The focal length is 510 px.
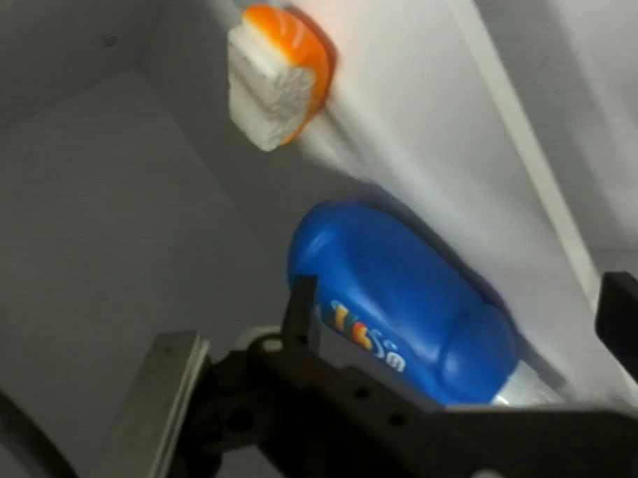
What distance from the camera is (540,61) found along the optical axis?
0.808 ft

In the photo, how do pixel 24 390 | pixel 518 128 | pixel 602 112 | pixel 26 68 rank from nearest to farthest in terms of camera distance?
pixel 518 128 < pixel 602 112 < pixel 26 68 < pixel 24 390

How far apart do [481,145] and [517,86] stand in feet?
0.427

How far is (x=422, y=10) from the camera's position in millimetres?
145

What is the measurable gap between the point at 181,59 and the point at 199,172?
0.091 meters

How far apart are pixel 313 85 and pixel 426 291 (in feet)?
0.290

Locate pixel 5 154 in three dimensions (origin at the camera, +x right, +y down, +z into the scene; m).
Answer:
(-0.190, -0.051, 0.334)

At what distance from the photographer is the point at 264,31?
0.174 m

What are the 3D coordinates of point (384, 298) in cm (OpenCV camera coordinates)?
(2.5, 2.3, 19.4)

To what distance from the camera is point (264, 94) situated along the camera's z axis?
18.5 centimetres

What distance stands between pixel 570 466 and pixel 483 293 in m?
0.131

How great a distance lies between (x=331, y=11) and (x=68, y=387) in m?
0.295

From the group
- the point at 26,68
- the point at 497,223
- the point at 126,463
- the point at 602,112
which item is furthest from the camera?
the point at 26,68

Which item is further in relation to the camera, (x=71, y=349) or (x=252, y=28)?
(x=71, y=349)

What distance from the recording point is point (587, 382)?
187 mm

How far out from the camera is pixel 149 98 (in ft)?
1.190

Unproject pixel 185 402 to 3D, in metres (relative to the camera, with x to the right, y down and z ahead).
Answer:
(-0.025, 0.031, 0.101)

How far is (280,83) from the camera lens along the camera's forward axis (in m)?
0.179

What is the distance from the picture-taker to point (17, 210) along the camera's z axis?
33.6 centimetres

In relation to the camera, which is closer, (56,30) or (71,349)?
(56,30)

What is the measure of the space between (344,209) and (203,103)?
0.149m

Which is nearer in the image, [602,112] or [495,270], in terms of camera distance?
[495,270]

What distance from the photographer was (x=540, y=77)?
251 mm
